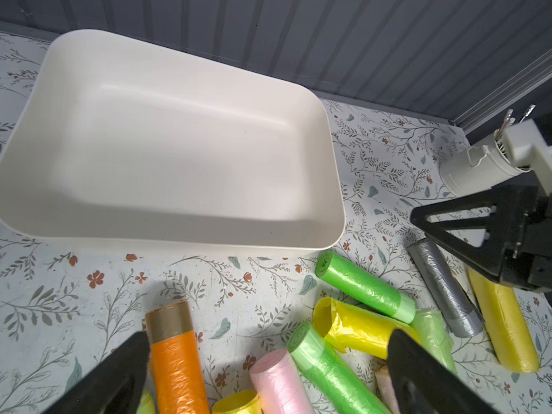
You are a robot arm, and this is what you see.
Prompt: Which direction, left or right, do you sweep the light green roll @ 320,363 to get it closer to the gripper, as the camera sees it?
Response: Left

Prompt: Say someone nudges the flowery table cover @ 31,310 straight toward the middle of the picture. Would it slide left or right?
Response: Right

